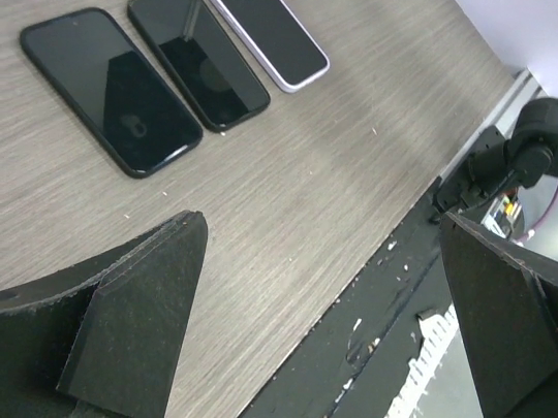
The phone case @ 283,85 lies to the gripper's left.
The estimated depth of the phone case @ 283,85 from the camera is 0.432 m.
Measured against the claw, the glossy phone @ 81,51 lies left.
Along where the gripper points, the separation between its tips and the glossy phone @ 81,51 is 0.208 m.
